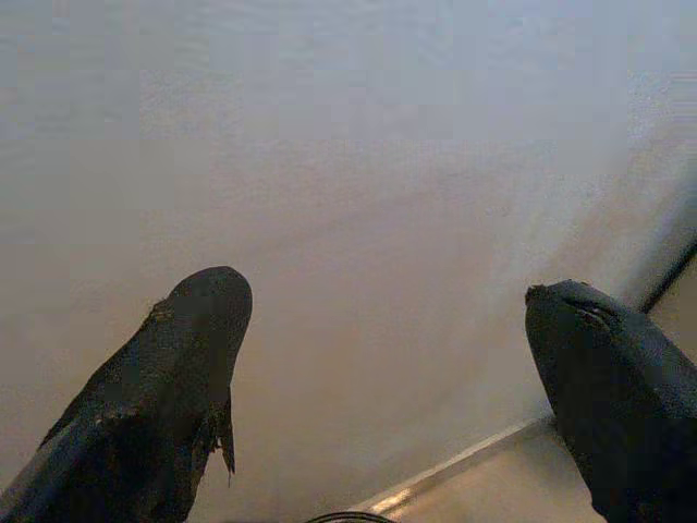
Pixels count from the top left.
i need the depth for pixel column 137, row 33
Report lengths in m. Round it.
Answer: That's 0.17 m.
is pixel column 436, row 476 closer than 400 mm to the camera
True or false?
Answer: False
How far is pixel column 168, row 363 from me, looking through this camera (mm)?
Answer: Roughly 65 mm.
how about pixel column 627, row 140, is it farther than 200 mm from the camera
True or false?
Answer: True
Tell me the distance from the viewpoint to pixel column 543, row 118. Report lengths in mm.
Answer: Pixel column 543, row 118 sits about 284 mm away.
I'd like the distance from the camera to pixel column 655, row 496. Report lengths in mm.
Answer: 63 mm, roughly.
